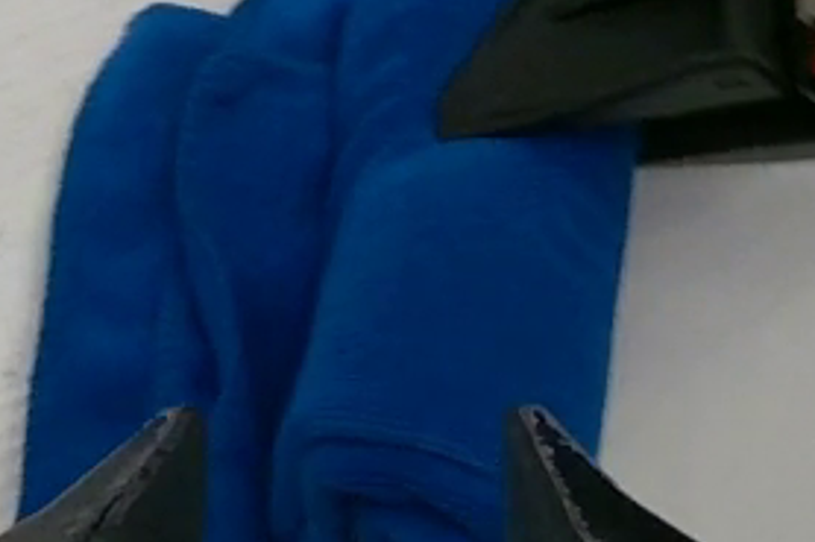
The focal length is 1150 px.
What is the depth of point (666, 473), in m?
0.279
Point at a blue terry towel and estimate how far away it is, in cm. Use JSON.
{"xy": [279, 259], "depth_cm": 25.5}
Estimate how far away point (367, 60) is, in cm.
26.1
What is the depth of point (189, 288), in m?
0.253
